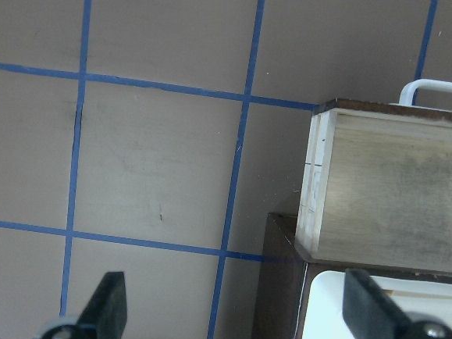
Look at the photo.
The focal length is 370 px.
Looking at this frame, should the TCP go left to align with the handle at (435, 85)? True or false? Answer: false
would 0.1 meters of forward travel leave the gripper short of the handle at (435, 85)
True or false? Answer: true
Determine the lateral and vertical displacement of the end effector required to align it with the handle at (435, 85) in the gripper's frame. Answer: right by 0.217 meters / up by 0.096 meters
